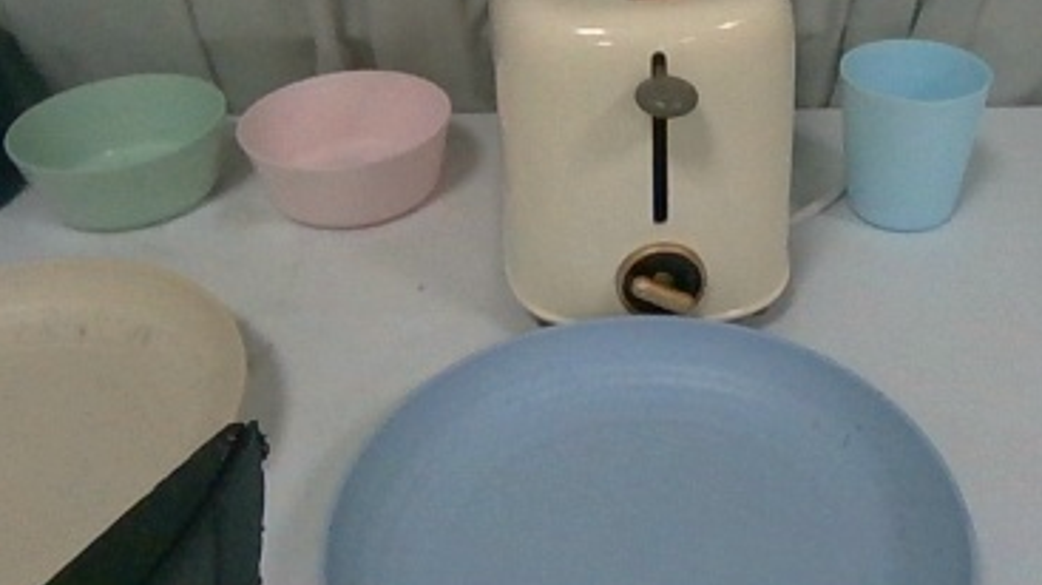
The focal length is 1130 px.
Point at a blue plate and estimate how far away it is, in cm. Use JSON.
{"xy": [648, 569], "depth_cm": 40.7}
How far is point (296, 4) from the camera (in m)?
0.688
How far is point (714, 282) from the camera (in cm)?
50.4
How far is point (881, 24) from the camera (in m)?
0.673
